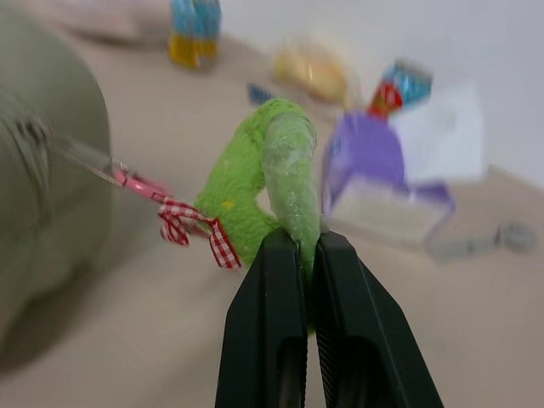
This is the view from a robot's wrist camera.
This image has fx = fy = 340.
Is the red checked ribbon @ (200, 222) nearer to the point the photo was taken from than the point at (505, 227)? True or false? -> True.
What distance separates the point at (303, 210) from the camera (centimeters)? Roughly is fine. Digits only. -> 9
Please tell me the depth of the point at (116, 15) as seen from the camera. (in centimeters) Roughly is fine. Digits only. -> 41
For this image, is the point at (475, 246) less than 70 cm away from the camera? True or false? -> True.
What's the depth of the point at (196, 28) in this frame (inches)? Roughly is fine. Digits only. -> 16
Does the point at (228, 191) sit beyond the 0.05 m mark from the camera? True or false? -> True.
